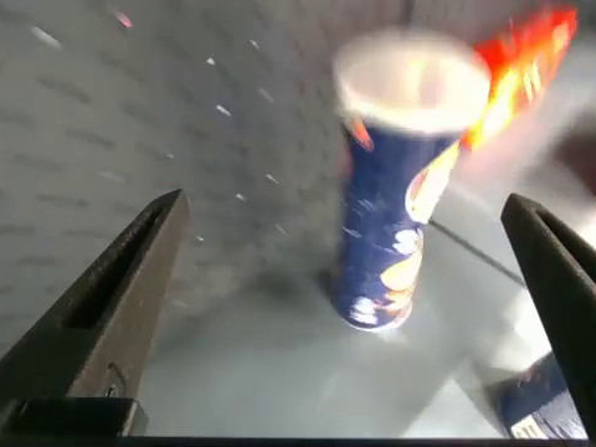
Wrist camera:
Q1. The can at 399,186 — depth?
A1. approx. 19.7cm

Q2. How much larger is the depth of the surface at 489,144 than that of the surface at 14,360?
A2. approx. 40.4cm

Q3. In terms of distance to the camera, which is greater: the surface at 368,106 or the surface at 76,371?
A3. the surface at 368,106

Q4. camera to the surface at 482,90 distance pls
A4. approx. 17.8cm

